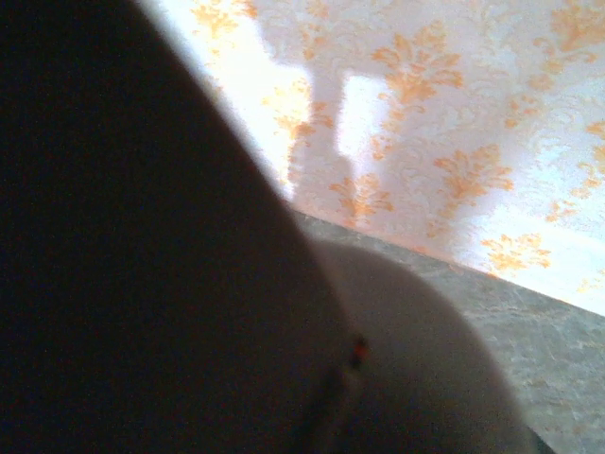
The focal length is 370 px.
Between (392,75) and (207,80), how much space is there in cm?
14.3

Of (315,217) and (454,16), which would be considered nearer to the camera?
(454,16)

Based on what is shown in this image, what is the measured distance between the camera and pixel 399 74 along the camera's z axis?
9.37 inches

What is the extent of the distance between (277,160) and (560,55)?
0.211m

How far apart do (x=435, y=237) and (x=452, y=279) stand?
41mm

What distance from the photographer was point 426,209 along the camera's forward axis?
31.5cm

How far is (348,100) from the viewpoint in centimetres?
26.4

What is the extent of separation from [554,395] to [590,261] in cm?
11.2

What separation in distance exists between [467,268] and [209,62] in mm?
287

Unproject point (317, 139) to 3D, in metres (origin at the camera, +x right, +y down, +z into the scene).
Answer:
(0.009, -0.068, 0.298)

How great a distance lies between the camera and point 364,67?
0.794 ft

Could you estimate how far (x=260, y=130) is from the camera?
12.16 inches

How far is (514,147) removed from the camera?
25.0cm

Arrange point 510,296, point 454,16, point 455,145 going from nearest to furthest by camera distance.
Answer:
point 454,16 → point 455,145 → point 510,296

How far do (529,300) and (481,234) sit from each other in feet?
0.278

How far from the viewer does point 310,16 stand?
0.751ft

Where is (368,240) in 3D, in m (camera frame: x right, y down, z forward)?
(0.058, 0.016, 0.348)

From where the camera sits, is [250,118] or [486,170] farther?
[250,118]

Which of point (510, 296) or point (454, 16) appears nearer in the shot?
point (454, 16)

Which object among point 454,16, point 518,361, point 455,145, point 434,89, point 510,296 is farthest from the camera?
point 510,296

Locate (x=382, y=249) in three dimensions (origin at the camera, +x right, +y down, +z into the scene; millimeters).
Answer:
(71, 24, 345)

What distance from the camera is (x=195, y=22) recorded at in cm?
25.5

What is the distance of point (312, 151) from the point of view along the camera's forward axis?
30.8 cm
